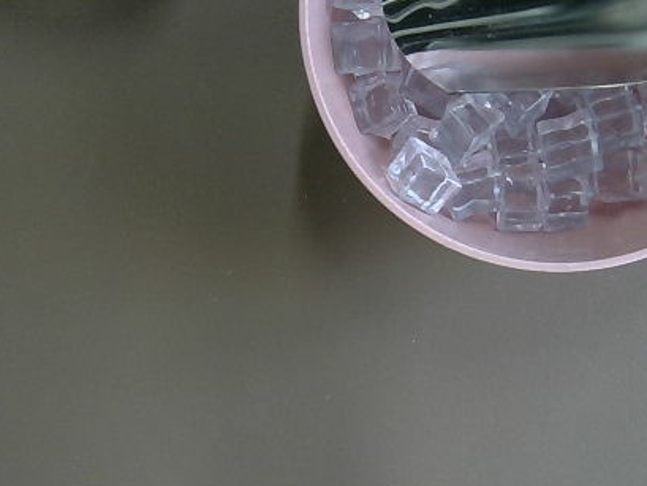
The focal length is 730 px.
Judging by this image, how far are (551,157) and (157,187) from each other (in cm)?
19.9

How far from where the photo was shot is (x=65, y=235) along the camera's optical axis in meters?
0.393

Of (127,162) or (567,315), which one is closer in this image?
(567,315)

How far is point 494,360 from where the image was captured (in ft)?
1.209

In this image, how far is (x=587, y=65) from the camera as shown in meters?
0.284

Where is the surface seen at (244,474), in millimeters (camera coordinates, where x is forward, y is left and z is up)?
(383, 41, -121)

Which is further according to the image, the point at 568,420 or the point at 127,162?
the point at 127,162

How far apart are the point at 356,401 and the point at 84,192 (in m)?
0.178

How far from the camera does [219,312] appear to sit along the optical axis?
38.4 cm

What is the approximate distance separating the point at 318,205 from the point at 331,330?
65mm

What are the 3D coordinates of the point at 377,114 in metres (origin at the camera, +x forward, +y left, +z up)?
(0.323, -0.024, 0.056)

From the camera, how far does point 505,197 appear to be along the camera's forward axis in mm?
320

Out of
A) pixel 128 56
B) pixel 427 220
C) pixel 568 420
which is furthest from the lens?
pixel 128 56

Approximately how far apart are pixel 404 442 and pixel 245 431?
0.272 feet

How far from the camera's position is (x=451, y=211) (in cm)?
31.7

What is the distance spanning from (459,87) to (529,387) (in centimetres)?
15.9

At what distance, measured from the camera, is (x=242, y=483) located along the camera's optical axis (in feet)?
1.257

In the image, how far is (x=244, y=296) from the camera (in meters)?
0.382

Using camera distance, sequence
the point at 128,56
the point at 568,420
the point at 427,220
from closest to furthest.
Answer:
the point at 427,220 → the point at 568,420 → the point at 128,56

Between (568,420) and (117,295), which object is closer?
(568,420)

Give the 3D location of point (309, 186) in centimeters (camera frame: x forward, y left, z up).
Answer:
(37.9, 0.7, 2.9)

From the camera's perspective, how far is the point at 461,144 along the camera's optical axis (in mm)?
315

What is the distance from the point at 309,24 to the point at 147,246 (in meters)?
0.158
